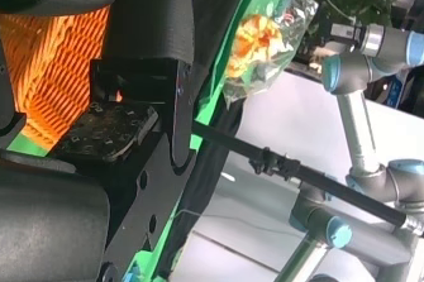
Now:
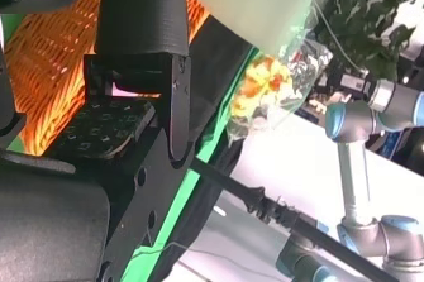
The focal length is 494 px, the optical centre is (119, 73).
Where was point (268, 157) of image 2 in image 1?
[270, 114]
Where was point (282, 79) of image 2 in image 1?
[271, 34]
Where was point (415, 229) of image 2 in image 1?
[423, 170]
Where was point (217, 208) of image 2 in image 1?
[225, 173]
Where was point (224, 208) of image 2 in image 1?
[232, 173]
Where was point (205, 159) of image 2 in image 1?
[206, 122]
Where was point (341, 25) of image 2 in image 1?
out of view
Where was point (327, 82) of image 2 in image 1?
[316, 33]
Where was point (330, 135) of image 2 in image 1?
[329, 89]
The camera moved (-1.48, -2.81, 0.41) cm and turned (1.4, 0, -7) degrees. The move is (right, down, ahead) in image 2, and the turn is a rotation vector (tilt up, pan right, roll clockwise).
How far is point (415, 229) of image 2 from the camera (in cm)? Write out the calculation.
In image 1: (423, 170)
Lens distortion: too large to triangulate
Estimated depth ≈ 140.3 cm
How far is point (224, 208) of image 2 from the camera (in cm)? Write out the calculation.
In image 1: (232, 173)
Lens distortion: small
With the camera's turn undone = (232, 173) rotated by (-1.4, 0, 7) degrees = (219, 199)
Shift in y = 199 − 208 = -9 px, too small to triangulate
Estimated depth ≈ 148.5 cm
